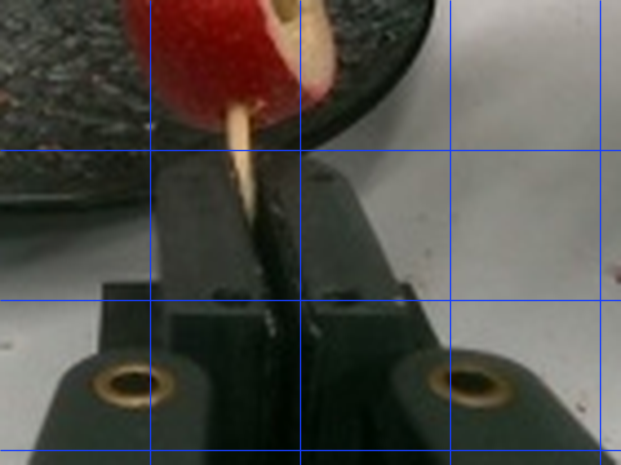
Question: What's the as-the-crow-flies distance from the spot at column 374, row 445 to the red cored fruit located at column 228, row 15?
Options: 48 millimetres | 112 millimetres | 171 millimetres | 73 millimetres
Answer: 48 millimetres

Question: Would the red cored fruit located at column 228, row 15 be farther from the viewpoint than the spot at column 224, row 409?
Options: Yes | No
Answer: Yes

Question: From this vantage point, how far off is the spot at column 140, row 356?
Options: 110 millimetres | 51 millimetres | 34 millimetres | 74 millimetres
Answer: 74 millimetres

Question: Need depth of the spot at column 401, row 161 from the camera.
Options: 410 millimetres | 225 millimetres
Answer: 225 millimetres

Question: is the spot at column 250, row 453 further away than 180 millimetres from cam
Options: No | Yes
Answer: No

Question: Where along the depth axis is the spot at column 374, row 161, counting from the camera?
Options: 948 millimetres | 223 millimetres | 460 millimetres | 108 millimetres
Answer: 223 millimetres

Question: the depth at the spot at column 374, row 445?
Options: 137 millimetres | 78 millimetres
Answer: 78 millimetres

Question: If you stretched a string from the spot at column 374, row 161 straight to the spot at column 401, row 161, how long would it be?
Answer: 6 millimetres

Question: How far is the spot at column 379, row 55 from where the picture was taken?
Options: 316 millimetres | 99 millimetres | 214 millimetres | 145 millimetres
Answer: 214 millimetres

